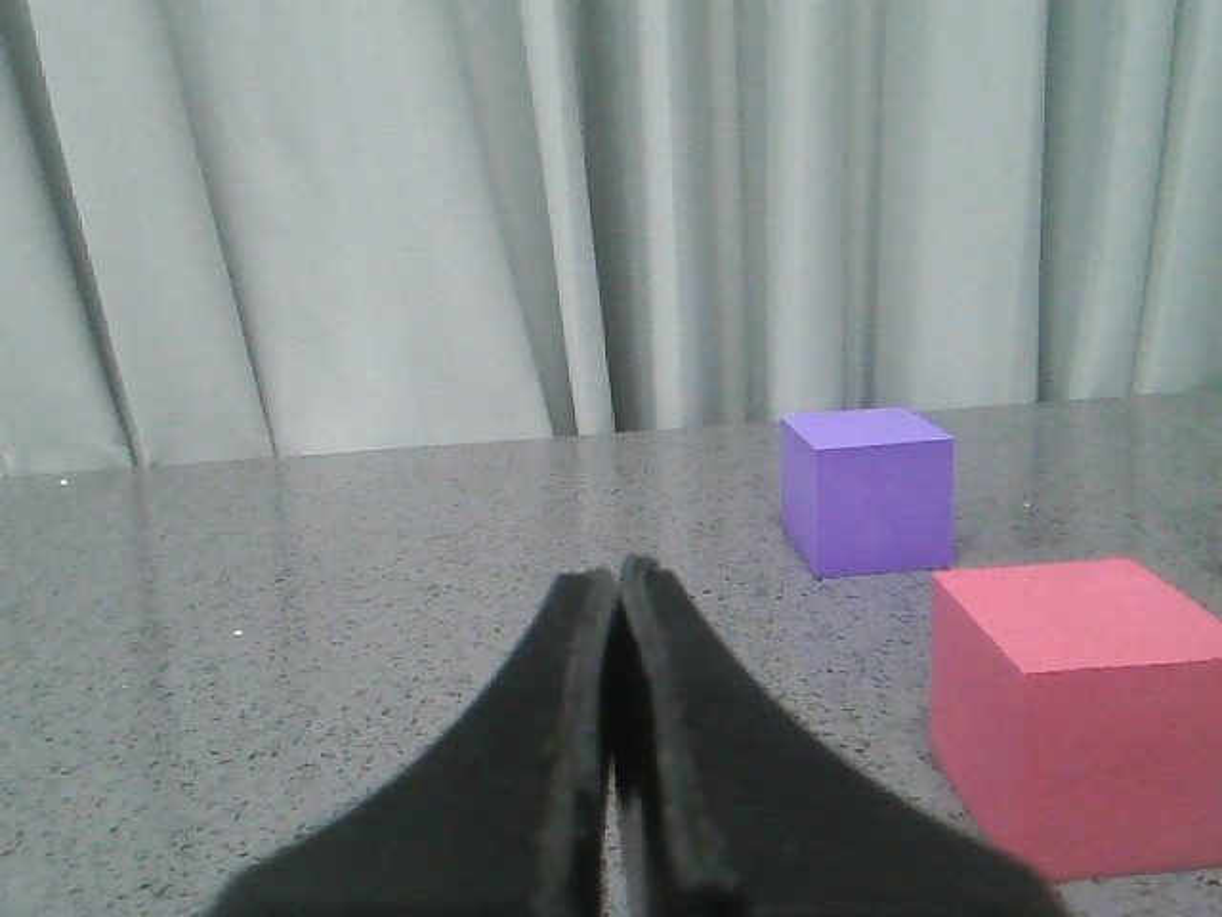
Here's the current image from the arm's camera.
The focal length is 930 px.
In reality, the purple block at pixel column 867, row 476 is 0.078 metres wide.
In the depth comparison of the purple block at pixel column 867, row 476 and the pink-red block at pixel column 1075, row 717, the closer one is the pink-red block.
